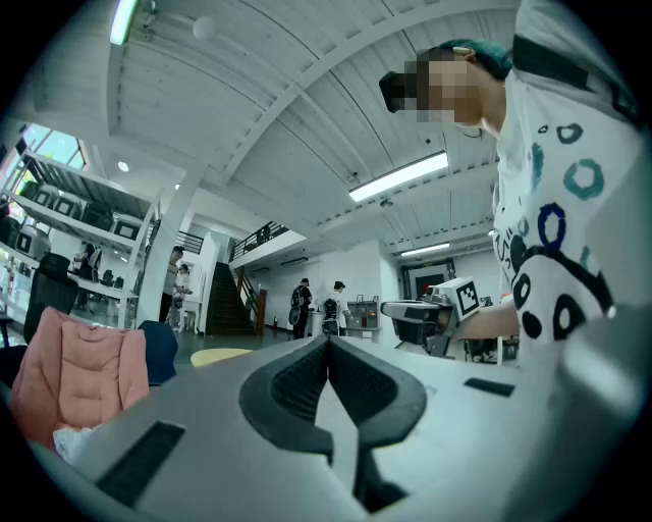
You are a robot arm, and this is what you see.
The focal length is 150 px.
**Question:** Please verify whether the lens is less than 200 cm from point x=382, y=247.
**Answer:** no

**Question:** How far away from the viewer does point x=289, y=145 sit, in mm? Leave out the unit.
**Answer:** 1570

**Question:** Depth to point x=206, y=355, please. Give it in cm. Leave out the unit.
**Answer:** 82

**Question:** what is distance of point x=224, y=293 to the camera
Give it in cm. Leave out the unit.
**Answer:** 457

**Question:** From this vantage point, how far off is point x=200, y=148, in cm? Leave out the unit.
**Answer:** 141

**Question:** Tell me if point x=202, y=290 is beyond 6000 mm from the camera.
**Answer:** no

